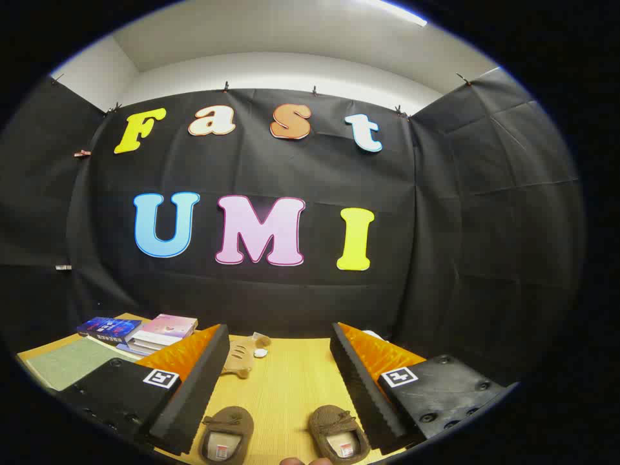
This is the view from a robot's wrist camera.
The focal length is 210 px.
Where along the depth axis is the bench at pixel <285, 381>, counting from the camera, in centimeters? around 42.9 cm
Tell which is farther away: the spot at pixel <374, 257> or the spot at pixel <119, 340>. the spot at pixel <374, 257>
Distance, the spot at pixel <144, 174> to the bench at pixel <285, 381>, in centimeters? around 110.8 cm
